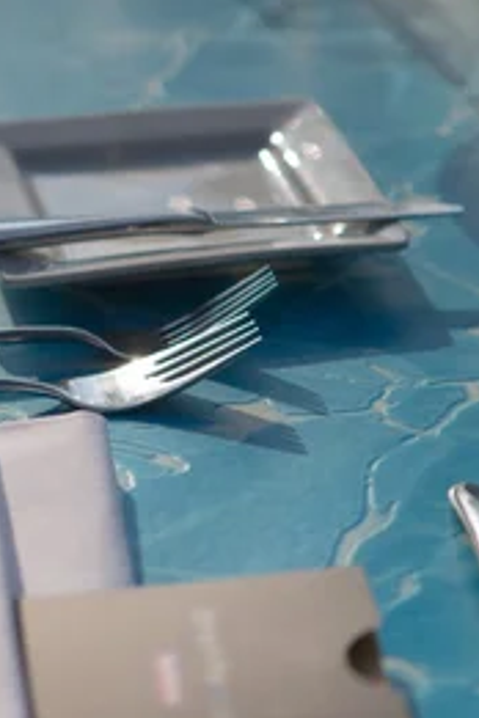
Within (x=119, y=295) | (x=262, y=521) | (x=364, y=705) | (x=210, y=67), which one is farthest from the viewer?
(x=210, y=67)

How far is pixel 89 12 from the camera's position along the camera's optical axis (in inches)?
44.2

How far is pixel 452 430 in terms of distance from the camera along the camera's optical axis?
75 cm

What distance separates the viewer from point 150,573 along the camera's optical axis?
662 millimetres

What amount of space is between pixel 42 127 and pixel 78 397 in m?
0.21

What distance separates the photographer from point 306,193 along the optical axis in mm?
892

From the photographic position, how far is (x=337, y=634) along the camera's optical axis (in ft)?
1.90

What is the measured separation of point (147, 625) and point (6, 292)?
0.29 metres

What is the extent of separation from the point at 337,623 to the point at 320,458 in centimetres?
16

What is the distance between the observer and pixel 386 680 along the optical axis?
60cm

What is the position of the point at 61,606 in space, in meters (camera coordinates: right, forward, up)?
(-0.06, 0.59, -0.08)

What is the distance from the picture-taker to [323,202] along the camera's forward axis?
0.87m

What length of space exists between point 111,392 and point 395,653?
186mm

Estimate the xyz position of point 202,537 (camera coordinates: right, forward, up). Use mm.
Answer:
(-13, 682, -64)

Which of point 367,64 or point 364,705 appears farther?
point 367,64

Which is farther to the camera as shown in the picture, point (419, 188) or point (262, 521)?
point (419, 188)

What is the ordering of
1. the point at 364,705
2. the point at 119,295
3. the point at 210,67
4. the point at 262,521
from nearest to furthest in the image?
the point at 364,705, the point at 262,521, the point at 119,295, the point at 210,67

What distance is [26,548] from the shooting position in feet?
2.11

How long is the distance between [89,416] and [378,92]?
0.39m

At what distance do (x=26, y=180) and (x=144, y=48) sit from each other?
0.20 meters

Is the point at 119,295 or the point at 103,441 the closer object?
the point at 103,441

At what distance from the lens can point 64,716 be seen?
55 centimetres

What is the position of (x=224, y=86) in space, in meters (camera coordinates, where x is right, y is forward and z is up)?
(-0.01, 1.04, 0.15)
